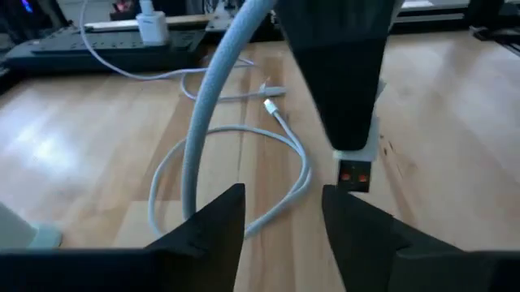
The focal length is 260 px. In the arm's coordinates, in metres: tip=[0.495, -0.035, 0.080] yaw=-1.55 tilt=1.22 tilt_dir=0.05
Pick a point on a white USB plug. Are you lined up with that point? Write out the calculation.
White USB plug: at (355, 172)
Spot straight below the gripper: (289, 281)
Gap right in the image ≈ 0.025 m
Gap up in the image ≈ -0.005 m, after correcting for the viewing angle (in raw pixels, the point is above the landing spot)
Image right, in the arm's axes = (cos(yaw), sin(yaw)) = (cos(-1.55), sin(-1.55)) = (0.021, -1.000)
Image up, in the arm's axes = (-sin(yaw), cos(yaw)) = (1.000, 0.021)
Move = gap right × image right + gap up × image up = 0.025 × (0.021, -1.000) + (-0.005) × (1.000, 0.021) = (-0.004, -0.025) m
New position = tip + move = (0.495, -0.035) + (-0.004, -0.025) = (0.491, -0.060) m
Length of the move = √((-0.004)² + (-0.025)²) = 0.025 m
Lined up (within 0.02 m)? 0.025 ≥ 0.02, so no
